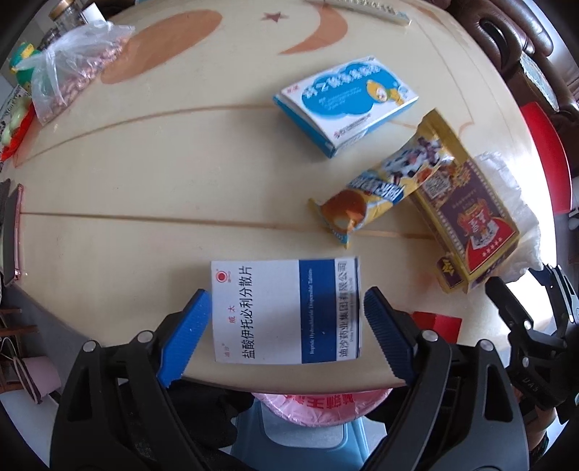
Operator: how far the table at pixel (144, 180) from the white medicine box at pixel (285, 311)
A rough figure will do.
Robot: 0.15 metres
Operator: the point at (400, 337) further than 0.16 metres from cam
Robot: No
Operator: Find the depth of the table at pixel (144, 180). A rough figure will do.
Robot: 0.15 metres
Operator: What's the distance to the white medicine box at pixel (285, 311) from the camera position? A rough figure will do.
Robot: 0.12 metres
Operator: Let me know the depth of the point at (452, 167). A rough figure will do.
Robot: 0.12 metres
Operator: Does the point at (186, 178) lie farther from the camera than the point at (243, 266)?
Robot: Yes
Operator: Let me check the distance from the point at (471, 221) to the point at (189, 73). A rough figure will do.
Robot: 0.28 metres
